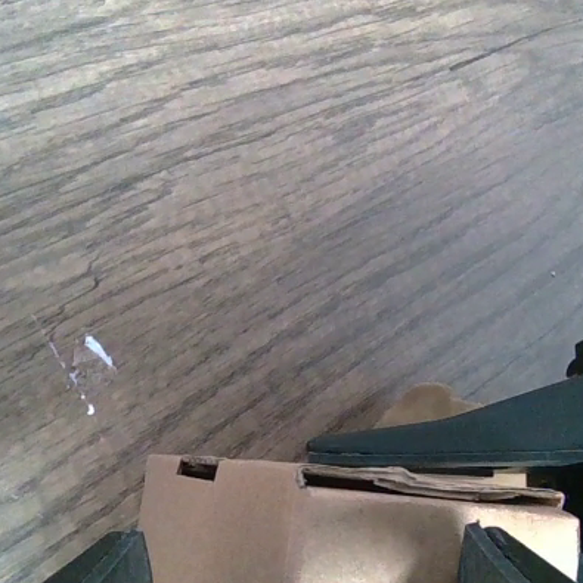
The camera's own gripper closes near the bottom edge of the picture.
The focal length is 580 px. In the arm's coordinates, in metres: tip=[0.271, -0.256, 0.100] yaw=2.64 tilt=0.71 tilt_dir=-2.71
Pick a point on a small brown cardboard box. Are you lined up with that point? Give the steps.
Small brown cardboard box: pixel (306, 580)
Where the gripper would land, going straight down: (304, 564)
Offset right in the image ≈ -0.003 m
Offset up in the image ≈ -0.001 m
Image right, in the arm's axes = (cos(yaw), sin(yaw)) = (cos(2.64), sin(2.64)) = (-0.877, 0.481)
Image up, in the arm's axes = (-sin(yaw), cos(yaw)) = (-0.481, -0.877)
Move = offset right * image right + offset up * image up = -0.003 * (-0.877, 0.481) + (-0.001) * (-0.481, -0.877) = (0.003, -0.001) m
New position = tip + move = (0.271, -0.256) + (0.003, -0.001) = (0.274, -0.257) m
Distance to move = sqrt(0.003^2 + (-0.001)^2) = 0.003 m
Lined up (within 0.02 m)? 0.003 < 0.02, so yes
